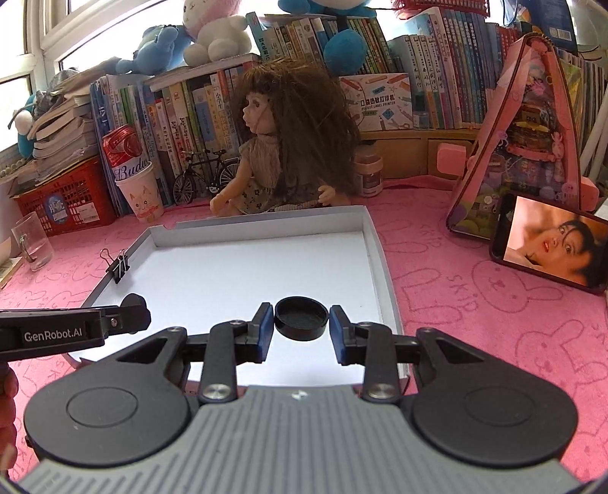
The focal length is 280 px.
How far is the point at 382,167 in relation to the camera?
1.369 ft

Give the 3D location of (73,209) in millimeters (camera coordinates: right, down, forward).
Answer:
(-527, -76, 501)

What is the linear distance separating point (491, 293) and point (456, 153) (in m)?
0.175

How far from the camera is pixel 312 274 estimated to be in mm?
289

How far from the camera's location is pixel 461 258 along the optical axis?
0.276 meters

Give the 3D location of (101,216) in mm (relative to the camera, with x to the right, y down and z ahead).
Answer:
(-429, -55, 501)

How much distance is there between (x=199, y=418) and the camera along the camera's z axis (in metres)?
0.046

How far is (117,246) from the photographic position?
1.354 feet

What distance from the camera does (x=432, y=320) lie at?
0.217 metres

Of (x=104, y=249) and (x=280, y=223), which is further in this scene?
(x=104, y=249)

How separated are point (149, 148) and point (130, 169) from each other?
0.090 meters

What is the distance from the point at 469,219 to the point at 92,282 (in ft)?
1.670

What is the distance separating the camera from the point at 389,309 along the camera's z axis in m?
0.206

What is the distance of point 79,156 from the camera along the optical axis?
41.9 centimetres

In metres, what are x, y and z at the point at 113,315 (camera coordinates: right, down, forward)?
(-0.111, 0.044, 0.138)

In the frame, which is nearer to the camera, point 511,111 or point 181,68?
point 511,111

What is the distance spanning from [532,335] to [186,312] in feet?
1.077

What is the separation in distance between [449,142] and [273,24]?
0.374m

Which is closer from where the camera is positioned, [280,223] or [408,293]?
[408,293]

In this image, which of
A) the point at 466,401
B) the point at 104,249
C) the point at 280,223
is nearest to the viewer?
the point at 466,401

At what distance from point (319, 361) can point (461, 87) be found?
502mm

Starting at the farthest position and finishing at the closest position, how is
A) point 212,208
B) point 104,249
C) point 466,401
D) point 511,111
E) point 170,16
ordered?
point 170,16, point 104,249, point 212,208, point 511,111, point 466,401

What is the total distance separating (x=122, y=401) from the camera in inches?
1.79
